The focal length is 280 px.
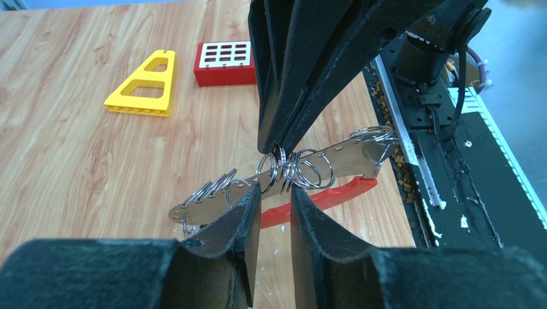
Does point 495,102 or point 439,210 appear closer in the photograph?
point 439,210

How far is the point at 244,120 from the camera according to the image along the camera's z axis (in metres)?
0.39

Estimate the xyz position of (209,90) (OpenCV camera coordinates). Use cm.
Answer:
(-10.4, -10.1, 42.0)

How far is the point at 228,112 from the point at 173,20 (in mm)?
263

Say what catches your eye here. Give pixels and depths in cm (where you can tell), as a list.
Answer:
- black rail (451, 161): 34.0 cm
- red strap (323, 200)
- keyring (336, 158)

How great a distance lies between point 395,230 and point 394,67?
24.9cm

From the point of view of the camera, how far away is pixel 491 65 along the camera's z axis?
42.9 centimetres

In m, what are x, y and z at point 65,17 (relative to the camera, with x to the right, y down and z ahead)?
(-0.418, -0.275, 0.540)

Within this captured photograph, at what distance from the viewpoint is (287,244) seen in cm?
29.5

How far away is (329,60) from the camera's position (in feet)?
0.36

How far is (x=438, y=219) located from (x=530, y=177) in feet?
0.43

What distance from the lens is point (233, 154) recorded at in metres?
0.36

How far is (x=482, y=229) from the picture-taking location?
29.6cm

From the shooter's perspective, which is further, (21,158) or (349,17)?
(21,158)

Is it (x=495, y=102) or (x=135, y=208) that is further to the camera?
(x=495, y=102)

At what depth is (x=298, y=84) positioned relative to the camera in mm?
118

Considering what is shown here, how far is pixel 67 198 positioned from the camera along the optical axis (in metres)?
0.33

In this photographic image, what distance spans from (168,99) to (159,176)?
0.12m
